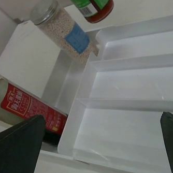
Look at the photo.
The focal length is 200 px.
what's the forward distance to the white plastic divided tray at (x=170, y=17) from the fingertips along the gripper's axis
about 24.5cm
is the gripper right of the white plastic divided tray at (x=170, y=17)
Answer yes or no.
no
